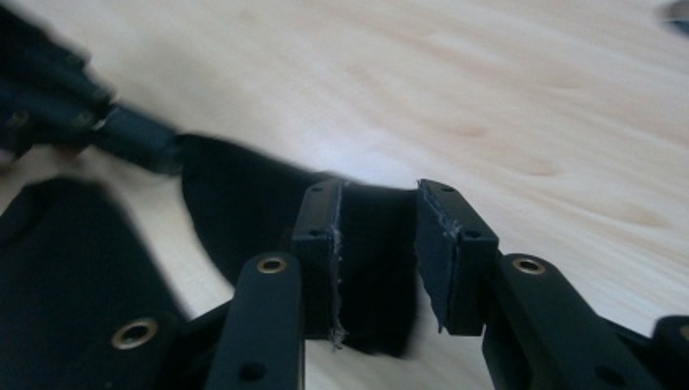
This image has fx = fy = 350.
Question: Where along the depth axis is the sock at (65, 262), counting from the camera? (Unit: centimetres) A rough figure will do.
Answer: The depth is 18 cm.

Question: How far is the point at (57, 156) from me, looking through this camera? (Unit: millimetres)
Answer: The camera is 223 mm from the point at (57, 156).

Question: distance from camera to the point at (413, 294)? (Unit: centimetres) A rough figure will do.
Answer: The camera is 15 cm from the point at (413, 294).

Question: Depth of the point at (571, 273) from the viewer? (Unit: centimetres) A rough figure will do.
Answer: Its depth is about 16 cm.

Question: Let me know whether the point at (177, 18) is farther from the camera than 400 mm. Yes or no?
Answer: no

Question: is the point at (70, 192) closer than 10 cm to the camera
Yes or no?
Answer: no

